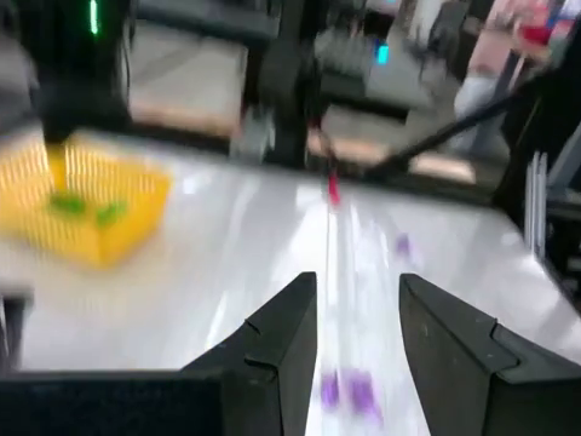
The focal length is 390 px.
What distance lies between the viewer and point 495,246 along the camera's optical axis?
1.697ft

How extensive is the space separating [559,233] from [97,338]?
663mm

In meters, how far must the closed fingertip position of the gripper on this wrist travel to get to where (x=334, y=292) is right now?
0.29

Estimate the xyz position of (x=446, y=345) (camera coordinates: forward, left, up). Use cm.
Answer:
(7.3, -3.0, -2.5)

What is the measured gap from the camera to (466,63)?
3.51 m

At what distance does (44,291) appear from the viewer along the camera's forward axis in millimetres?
342

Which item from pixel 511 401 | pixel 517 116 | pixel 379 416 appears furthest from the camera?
pixel 517 116

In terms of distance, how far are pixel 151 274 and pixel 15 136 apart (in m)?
0.33

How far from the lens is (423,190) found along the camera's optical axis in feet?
1.98

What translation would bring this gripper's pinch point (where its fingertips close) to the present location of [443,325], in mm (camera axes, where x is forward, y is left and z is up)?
(-35, -10, -1)

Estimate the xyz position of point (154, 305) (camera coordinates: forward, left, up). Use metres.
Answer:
(0.345, 0.115, -0.075)

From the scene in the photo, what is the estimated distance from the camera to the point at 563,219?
59.5 cm

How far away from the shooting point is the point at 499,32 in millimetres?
2513

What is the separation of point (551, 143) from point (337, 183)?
0.32 m

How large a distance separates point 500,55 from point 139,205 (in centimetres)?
340.0

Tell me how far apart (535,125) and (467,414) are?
58.6 centimetres

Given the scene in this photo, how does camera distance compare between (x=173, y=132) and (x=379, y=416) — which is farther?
(x=173, y=132)

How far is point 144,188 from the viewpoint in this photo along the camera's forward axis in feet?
1.40

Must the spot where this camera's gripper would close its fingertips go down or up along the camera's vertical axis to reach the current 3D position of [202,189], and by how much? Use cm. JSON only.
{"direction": "up", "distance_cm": 5.6}

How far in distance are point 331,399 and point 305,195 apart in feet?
1.00

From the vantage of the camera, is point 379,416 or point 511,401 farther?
point 379,416

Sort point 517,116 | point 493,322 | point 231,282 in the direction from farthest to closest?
point 517,116, point 231,282, point 493,322

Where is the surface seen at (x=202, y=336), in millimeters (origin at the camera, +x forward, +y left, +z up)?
(326, 71, -96)

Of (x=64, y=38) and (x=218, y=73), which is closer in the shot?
(x=64, y=38)

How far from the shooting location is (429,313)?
3.15 inches

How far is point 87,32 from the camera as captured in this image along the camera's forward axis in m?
0.31

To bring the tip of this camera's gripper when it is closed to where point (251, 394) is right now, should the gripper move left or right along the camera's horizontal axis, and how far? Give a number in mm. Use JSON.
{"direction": "left", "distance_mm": 24}
